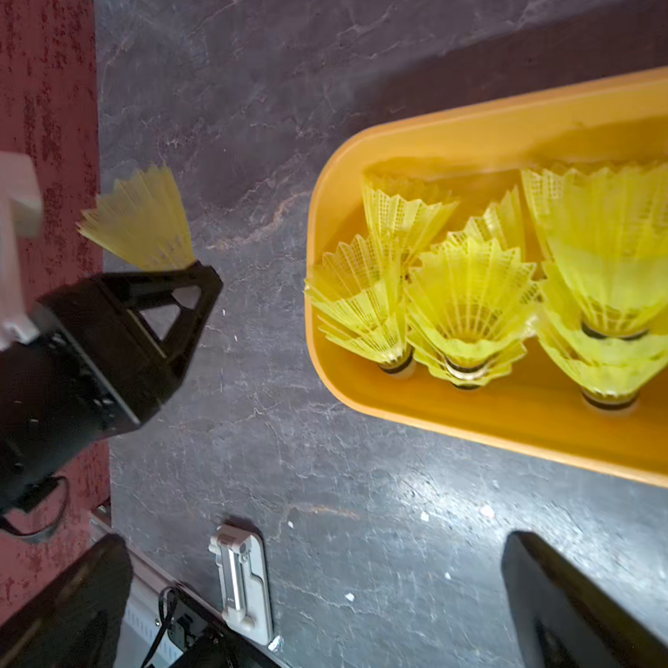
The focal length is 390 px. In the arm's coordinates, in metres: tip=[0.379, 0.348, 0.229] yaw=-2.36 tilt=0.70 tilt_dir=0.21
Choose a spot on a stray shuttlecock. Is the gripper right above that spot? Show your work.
Stray shuttlecock: at (471, 288)
Spot straight below the gripper: (499, 388)
Gap right in the picture ≈ -0.007 m
Gap up in the picture ≈ 0.062 m
Picture right, in the arm's axes = (cos(yaw), sin(yaw)) = (cos(-2.36), sin(-2.36)) = (-0.710, -0.704)
Picture up, in the arm's axes = (-sin(yaw), cos(yaw)) = (0.704, -0.710)
Move = gap right × picture right + gap up × picture up = -0.007 × (-0.710, -0.704) + 0.062 × (0.704, -0.710) = (0.049, -0.039) m
New position = tip + move = (0.379, 0.348) + (0.049, -0.039) = (0.428, 0.309) m
Distance to move = √(0.049² + (-0.039)²) = 0.063 m
Lined up (within 0.02 m)? 0.063 ≥ 0.02, so no
